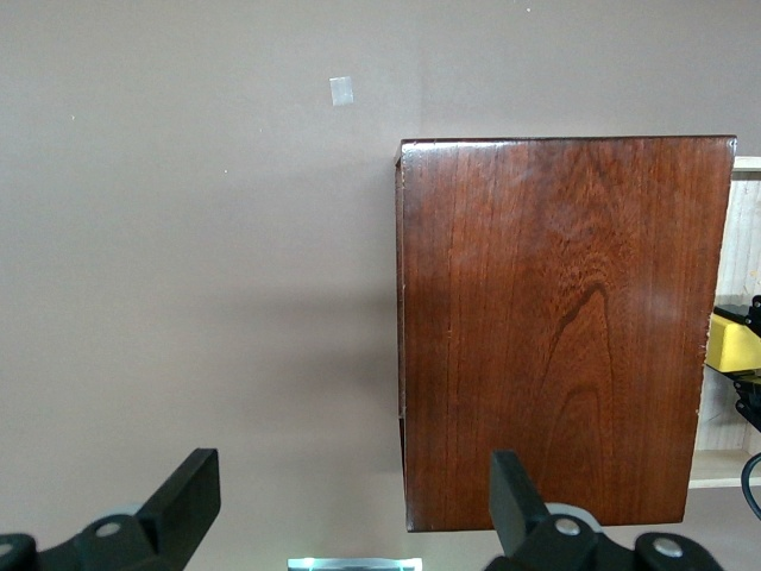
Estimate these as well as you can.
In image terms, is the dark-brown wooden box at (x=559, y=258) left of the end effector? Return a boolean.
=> false
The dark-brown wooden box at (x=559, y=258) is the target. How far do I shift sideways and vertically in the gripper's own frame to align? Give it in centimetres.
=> To line the gripper up with the dark-brown wooden box at (x=559, y=258) in its own frame, it should move 14.9 cm to the right and 7.0 cm up.
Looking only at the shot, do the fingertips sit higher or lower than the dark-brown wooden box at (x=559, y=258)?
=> In the shot, the fingertips appear lower than the dark-brown wooden box at (x=559, y=258).
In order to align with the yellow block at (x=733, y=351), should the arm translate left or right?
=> That's right.
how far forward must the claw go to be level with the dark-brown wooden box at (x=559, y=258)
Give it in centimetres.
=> The dark-brown wooden box at (x=559, y=258) is 20.9 cm ahead.
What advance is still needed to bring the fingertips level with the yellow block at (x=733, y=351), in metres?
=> Close to 0.263 m.
